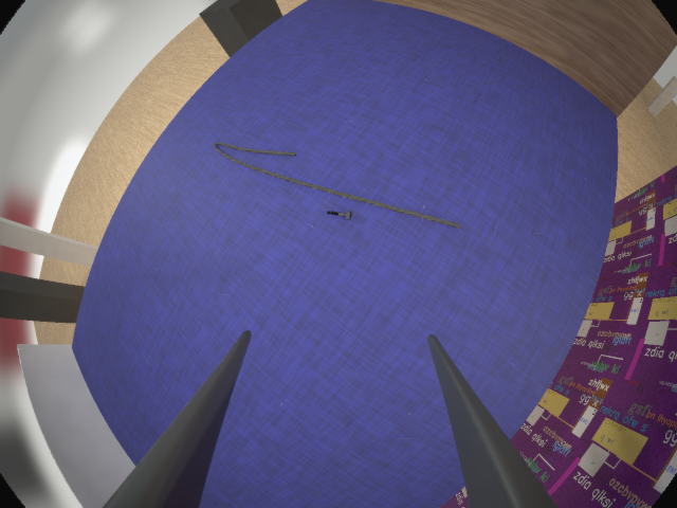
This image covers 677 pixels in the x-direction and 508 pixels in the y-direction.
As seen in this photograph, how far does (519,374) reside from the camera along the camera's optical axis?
201 millimetres

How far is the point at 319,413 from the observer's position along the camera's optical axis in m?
0.237

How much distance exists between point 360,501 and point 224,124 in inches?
22.84

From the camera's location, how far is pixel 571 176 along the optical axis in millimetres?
222

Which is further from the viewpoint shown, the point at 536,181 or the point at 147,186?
the point at 147,186

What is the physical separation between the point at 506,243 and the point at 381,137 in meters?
0.193

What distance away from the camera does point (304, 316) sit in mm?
261

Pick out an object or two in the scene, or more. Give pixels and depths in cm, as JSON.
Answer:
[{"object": "bolt", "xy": [341, 214], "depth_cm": 26.7}]

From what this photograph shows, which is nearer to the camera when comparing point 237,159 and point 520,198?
point 520,198

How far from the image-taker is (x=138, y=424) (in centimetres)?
28.1

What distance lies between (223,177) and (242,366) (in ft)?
0.838

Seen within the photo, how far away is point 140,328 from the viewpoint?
309 millimetres

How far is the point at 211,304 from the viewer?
28.7cm

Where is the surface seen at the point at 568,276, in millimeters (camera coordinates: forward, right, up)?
(206, 270, -27)

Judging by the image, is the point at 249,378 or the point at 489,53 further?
the point at 489,53

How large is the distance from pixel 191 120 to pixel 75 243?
2.027m

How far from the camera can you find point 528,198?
233 millimetres

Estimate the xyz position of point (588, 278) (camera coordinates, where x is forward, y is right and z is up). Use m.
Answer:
(0.197, 0.308, -0.031)
